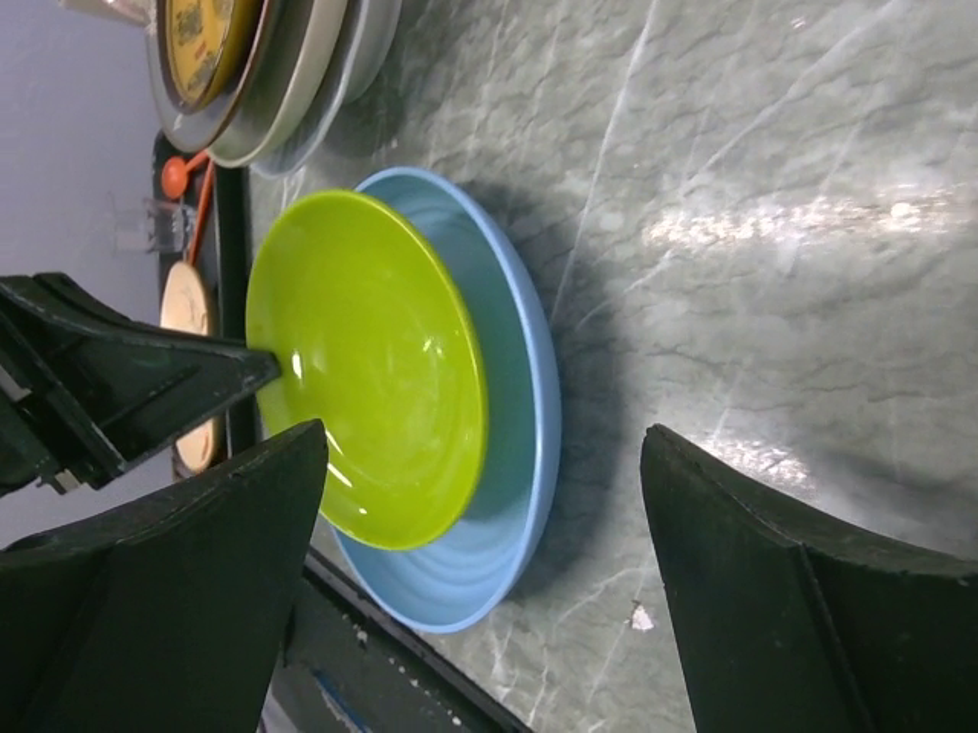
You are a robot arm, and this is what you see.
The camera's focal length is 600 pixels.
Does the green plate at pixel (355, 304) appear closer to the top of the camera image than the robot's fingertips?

yes

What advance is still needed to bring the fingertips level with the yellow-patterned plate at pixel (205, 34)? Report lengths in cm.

23.7

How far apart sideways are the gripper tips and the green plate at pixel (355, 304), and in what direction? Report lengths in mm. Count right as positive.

-61

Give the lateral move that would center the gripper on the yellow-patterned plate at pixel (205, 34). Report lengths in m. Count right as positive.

-0.146

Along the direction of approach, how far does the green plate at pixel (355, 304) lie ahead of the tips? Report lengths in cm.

11.1

